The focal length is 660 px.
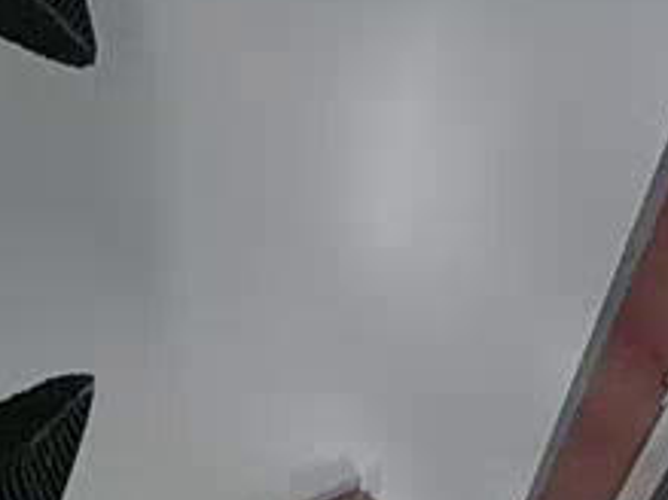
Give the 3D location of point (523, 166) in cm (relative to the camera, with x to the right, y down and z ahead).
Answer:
(11.2, -5.0, 38.8)

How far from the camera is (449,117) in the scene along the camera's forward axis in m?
0.34

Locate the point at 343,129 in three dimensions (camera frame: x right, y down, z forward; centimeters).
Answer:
(0.4, -5.6, 30.6)

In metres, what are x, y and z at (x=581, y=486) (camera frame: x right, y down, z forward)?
(1.279, 1.221, 3.424)

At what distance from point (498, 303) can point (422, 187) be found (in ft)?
0.48

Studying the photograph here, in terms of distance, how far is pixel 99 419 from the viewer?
0.34 m

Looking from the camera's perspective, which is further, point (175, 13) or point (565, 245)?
point (565, 245)

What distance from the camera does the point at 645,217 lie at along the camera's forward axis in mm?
2243

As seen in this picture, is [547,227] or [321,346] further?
[547,227]

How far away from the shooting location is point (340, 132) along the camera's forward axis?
0.31 meters

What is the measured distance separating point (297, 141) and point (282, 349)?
131 mm

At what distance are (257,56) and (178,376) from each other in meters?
0.17

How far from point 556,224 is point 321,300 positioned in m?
0.18

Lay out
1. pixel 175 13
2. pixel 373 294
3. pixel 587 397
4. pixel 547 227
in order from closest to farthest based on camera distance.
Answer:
pixel 175 13 → pixel 373 294 → pixel 547 227 → pixel 587 397

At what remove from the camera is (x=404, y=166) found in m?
0.34

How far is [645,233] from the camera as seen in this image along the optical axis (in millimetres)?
2294

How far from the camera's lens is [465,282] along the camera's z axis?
427 millimetres

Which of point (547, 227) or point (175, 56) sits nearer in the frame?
point (175, 56)

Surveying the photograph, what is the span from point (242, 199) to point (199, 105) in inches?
2.09

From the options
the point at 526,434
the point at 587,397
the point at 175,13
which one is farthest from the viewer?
the point at 587,397

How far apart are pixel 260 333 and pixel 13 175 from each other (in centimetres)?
15.8

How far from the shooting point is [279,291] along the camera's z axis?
1.139 feet

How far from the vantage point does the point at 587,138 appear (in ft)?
1.33
